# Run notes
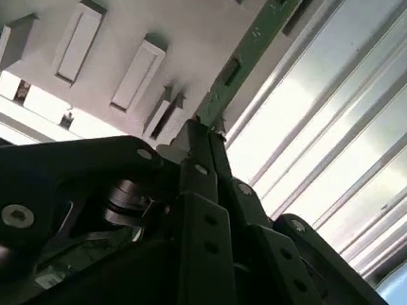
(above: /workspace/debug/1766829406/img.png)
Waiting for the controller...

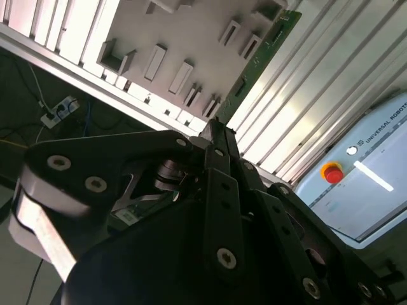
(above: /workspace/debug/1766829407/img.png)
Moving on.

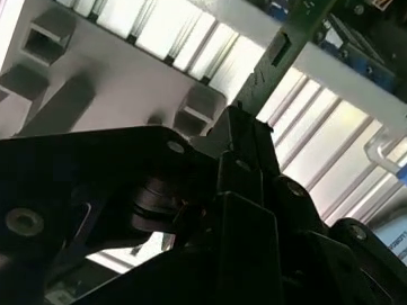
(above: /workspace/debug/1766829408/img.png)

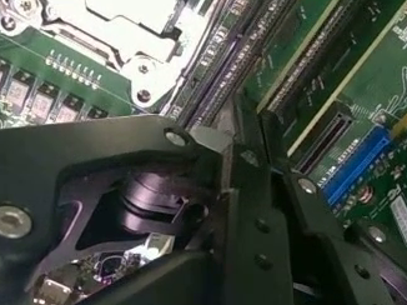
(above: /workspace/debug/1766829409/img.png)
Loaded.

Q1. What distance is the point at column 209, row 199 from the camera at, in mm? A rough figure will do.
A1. about 121 millimetres

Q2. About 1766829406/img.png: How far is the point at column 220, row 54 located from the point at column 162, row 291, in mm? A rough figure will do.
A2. about 216 millimetres

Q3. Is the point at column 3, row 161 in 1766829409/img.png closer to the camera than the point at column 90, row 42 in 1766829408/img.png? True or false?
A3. true

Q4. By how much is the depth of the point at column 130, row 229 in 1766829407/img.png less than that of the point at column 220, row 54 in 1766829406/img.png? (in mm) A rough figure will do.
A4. 198 millimetres

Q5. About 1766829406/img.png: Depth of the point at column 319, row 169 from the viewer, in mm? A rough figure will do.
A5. about 324 millimetres

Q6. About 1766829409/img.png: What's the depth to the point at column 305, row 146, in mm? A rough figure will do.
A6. about 192 millimetres

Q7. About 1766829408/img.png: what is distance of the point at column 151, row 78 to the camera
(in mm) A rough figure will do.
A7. about 432 millimetres

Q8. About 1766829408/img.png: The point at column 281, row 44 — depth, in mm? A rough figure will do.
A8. about 169 millimetres

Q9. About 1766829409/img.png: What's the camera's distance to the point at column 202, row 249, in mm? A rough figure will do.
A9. about 97 millimetres

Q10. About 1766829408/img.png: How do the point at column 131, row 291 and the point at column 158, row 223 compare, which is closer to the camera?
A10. the point at column 131, row 291

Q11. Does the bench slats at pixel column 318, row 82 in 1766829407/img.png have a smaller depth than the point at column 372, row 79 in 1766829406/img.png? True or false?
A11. false

